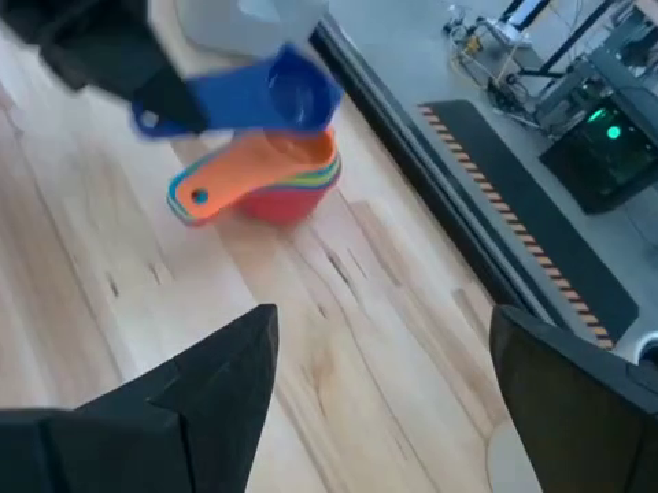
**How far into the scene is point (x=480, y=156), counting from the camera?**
Approx. 249.0 cm.

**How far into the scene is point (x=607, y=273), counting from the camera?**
Approx. 236.8 cm.

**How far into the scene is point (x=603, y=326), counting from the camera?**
Approx. 208.3 cm.

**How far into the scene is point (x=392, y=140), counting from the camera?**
Approx. 48.2 cm.

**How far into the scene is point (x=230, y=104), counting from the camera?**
Approx. 24.4 cm.

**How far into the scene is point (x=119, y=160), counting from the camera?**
Approx. 34.0 cm.

